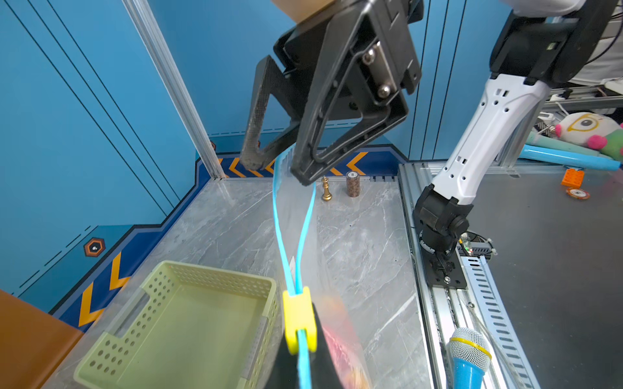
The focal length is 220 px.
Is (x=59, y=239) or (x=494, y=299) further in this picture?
(x=59, y=239)

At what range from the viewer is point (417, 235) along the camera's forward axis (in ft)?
1.745

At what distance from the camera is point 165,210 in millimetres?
729

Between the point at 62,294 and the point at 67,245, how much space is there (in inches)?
3.95

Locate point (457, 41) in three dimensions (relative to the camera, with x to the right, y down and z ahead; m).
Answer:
(0.363, -0.331, 0.517)

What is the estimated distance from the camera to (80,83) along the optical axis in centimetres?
51.2

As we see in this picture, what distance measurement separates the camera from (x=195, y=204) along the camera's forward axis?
30.86 inches

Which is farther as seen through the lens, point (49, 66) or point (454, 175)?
point (49, 66)

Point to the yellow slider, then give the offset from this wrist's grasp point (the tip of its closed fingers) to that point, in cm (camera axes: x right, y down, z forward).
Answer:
(300, 319), offset (-0.2, -0.6, -1.5)

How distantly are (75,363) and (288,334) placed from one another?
2.183 feet

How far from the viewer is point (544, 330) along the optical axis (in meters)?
0.362

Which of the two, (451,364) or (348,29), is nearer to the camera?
(348,29)

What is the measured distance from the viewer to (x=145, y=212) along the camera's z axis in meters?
0.665

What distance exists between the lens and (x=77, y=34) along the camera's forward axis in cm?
50.2

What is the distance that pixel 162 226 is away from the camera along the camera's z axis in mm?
716

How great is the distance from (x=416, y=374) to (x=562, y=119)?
2.938 feet

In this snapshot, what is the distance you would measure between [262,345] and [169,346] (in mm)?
203

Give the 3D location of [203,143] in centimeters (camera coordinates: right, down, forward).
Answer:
(-39.6, -17.3, 85.3)
